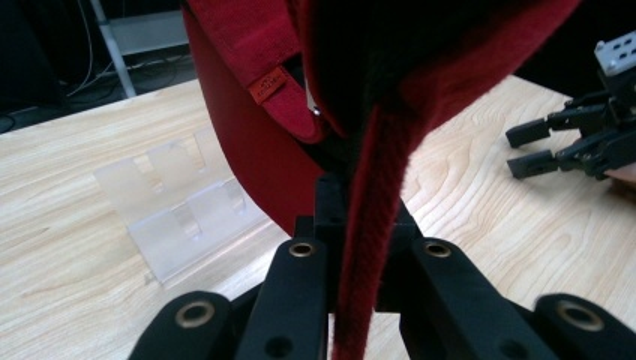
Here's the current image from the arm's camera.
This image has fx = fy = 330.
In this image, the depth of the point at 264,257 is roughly 37 centimetres.
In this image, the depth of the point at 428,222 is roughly 43 centimetres.
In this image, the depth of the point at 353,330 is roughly 8 centimetres.
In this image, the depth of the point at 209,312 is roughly 6 centimetres.
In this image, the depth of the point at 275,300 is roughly 6 centimetres.
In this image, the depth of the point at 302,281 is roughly 7 centimetres.
